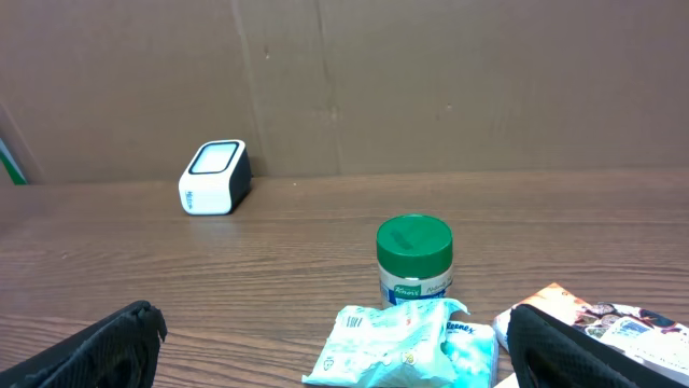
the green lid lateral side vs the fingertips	right
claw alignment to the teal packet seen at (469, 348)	right by 9 centimeters, down by 14 centimeters
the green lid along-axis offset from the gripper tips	18 centimeters
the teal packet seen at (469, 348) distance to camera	26 centimeters
